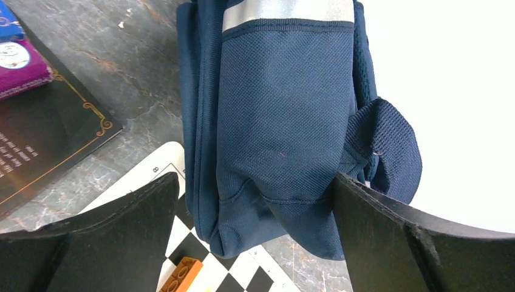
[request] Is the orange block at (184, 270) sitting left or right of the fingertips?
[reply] left
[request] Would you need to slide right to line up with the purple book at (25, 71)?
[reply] no
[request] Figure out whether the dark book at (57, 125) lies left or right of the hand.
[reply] left
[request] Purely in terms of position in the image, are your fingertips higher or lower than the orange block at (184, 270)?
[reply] higher
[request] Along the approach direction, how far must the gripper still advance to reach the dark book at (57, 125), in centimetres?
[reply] 7.9 cm
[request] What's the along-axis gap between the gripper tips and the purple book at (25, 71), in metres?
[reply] 0.094 m
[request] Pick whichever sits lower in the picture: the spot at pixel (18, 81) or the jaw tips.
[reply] the jaw tips
